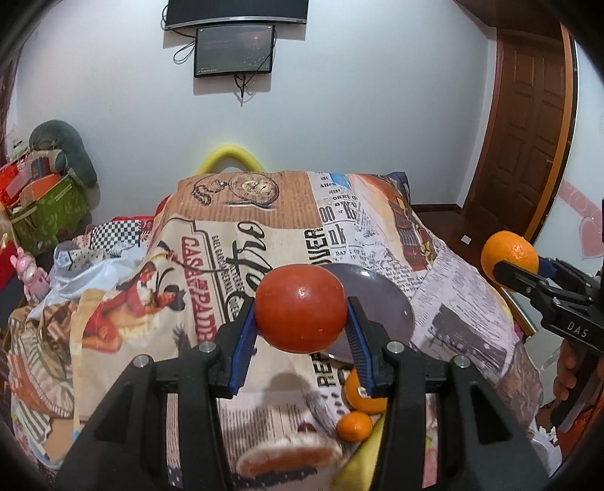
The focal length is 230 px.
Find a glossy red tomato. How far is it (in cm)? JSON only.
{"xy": [301, 300], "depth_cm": 9.5}
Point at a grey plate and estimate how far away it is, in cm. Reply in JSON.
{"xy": [384, 304], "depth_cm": 34.3}
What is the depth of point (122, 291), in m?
0.260
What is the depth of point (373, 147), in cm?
140.8
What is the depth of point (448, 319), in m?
0.320
